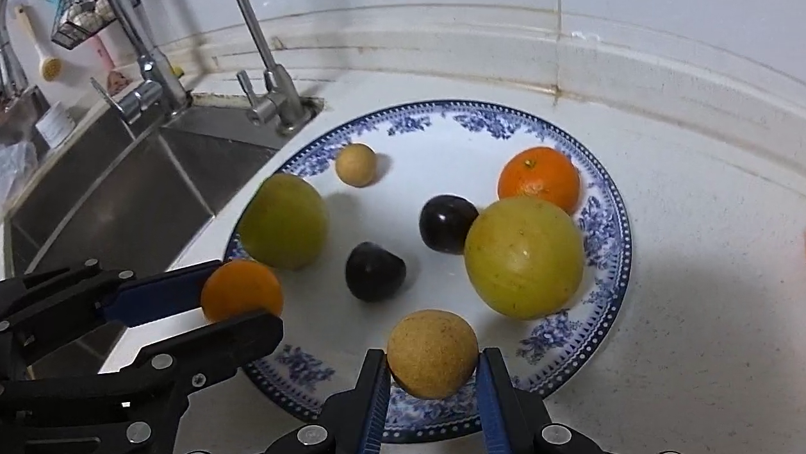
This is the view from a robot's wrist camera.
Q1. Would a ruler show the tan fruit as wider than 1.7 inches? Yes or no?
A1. no

